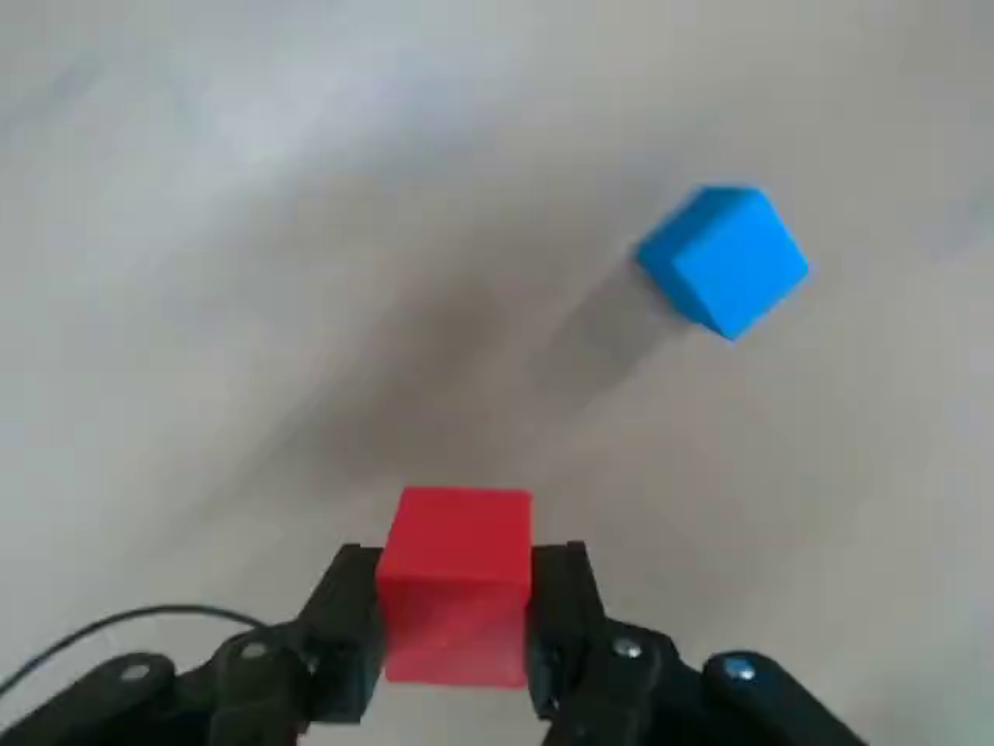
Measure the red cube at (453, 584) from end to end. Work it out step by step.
Physical size ≈ 4.3 cm
Endpoints: (448, 684), (458, 487)
Size in pixels = √((458 - 448)² + (684 - 487)²) = 197 px
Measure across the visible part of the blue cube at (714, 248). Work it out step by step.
Physical size ≈ 4.7 cm
Endpoints: (680, 208), (768, 310)
Size in pixels = √((768 - 680)² + (310 - 208)²) = 135 px
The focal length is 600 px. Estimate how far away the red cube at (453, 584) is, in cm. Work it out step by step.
Depth = focal length · physical size / size in pixels = 600 · 4.3 / 197 = 13.1 cm
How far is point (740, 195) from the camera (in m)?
0.19
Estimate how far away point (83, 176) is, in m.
0.18
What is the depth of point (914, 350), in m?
0.25
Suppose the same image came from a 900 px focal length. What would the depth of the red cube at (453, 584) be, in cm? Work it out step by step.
Depth = focal length · physical size / size in pixels = 900 · 4.3 / 197 = 19.6 cm
